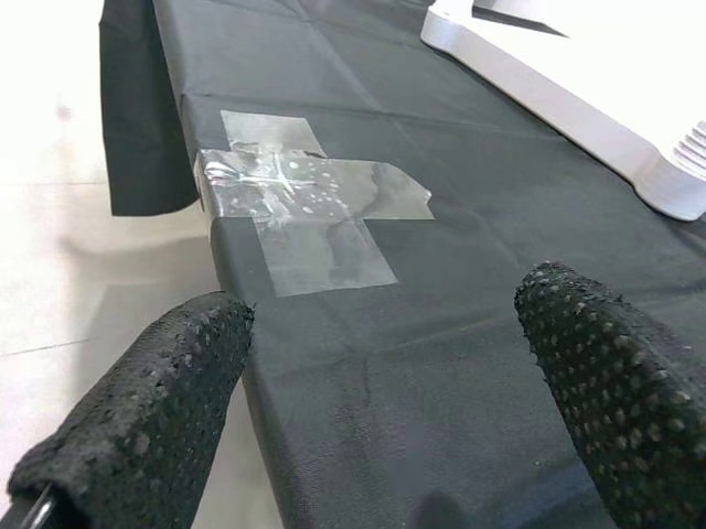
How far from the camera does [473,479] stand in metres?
0.159

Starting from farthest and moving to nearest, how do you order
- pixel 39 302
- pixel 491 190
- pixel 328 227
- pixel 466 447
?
pixel 39 302 > pixel 491 190 > pixel 328 227 > pixel 466 447

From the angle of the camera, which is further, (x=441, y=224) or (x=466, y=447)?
(x=441, y=224)

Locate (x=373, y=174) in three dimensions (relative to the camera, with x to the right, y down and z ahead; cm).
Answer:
(1.0, -5.8, 29.3)

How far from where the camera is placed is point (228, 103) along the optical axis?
0.310 metres

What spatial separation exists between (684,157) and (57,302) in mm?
1068

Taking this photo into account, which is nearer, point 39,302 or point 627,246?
point 627,246

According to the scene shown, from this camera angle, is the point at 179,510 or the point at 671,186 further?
the point at 671,186

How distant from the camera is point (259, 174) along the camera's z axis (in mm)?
257

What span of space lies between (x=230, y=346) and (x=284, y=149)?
0.710ft

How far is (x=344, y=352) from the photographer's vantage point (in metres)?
0.185

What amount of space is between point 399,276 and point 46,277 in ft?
3.331

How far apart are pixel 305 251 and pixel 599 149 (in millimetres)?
352

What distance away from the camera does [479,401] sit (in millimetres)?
185

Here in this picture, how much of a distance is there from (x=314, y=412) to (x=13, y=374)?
0.891 m

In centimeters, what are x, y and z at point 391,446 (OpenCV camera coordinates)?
(1.2, 6.5, 16.0)

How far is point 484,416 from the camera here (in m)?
0.181

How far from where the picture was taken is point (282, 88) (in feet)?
1.150

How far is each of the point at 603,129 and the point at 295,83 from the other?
0.293 metres

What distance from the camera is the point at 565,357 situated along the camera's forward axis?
8.2cm

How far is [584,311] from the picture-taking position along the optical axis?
0.078m

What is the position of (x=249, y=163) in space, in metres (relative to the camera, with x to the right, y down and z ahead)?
(-0.063, -0.058, 0.262)

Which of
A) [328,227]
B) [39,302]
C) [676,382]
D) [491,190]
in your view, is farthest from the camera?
[39,302]
